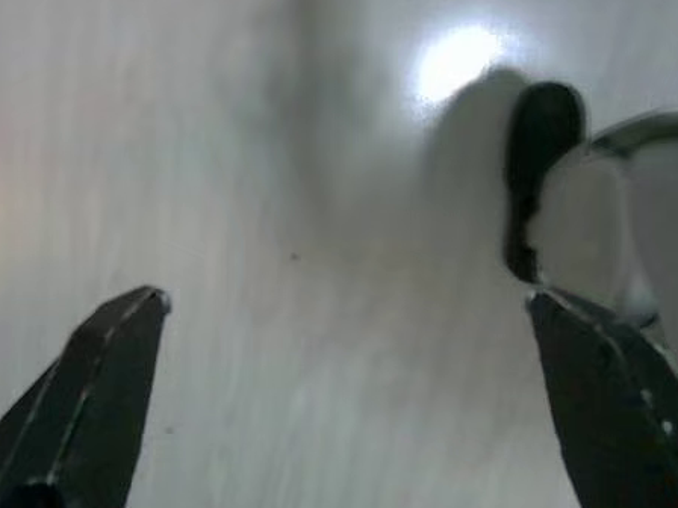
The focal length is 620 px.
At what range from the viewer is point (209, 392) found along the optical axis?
659 millimetres

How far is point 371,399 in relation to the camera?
26.21 inches

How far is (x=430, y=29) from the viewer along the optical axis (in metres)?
0.540

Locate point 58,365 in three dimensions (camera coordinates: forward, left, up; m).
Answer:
(0.080, 0.037, -0.015)

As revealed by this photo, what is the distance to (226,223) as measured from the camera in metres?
0.608

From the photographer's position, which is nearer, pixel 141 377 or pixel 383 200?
pixel 141 377

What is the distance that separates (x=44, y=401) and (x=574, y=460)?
3.04 inches

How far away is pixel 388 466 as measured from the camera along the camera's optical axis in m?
0.690

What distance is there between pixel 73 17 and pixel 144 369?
0.560 meters

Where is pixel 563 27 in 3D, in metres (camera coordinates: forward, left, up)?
(0.533, -0.196, 0.198)

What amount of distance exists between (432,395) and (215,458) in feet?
0.817

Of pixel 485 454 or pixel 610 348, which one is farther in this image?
pixel 485 454

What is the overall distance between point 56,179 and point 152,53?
0.163m

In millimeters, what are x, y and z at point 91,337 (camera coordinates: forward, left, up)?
(85, 35, -12)

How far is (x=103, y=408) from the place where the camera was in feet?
0.266

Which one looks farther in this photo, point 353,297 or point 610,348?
point 353,297

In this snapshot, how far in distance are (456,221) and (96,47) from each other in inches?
15.07

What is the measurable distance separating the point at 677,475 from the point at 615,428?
0.041ft

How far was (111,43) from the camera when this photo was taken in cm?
56.0

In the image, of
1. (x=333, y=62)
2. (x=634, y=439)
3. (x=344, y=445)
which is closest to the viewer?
(x=634, y=439)

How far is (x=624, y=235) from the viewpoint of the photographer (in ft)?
0.783

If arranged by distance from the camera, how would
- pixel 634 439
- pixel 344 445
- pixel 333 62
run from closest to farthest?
pixel 634 439 → pixel 333 62 → pixel 344 445

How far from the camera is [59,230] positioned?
0.617 m
